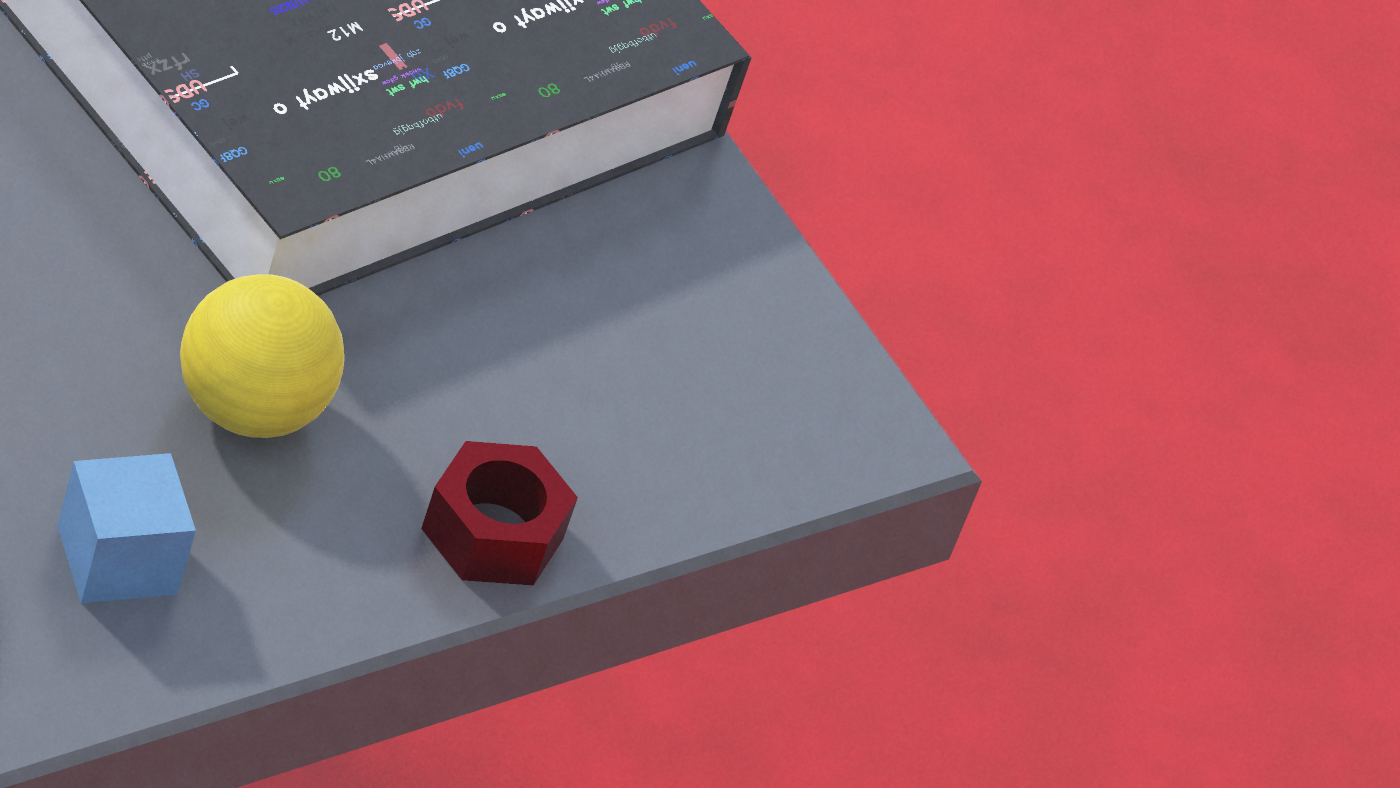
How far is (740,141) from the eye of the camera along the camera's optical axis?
7.511ft

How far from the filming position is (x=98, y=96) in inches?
50.15

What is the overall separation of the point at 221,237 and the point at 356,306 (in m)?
0.032

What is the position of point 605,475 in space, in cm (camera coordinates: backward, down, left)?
(-124.5, 1.7, 1.9)

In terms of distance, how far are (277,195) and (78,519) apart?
0.091 metres

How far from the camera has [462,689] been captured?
1222 millimetres

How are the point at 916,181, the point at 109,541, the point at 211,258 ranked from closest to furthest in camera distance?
1. the point at 109,541
2. the point at 211,258
3. the point at 916,181

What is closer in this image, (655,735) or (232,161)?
(232,161)

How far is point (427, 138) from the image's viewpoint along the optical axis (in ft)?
4.134

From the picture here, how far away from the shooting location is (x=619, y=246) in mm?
1289

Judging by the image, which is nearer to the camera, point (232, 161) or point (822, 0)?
point (232, 161)

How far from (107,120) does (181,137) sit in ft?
0.093

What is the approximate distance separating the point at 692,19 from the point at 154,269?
0.134 meters

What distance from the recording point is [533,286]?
127.5 cm

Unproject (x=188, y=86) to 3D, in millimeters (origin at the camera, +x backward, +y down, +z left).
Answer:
(-1253, -64, 106)

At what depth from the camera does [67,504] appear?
1.192 meters

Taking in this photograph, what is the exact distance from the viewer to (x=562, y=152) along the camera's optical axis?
1.284 metres
